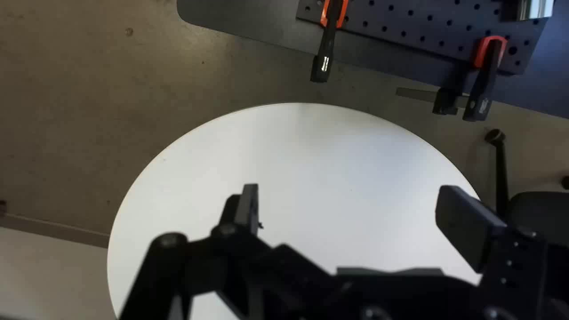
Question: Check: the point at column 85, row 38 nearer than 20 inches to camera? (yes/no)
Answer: No

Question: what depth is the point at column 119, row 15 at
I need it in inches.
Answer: I'd say 48 inches.

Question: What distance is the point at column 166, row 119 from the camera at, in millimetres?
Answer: Maybe 1323 millimetres.

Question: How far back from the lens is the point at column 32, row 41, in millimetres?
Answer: The depth is 1252 millimetres.

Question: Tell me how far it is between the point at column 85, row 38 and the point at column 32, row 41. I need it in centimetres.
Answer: The distance is about 21 centimetres.

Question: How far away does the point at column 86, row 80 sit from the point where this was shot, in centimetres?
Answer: About 129 centimetres from the camera.

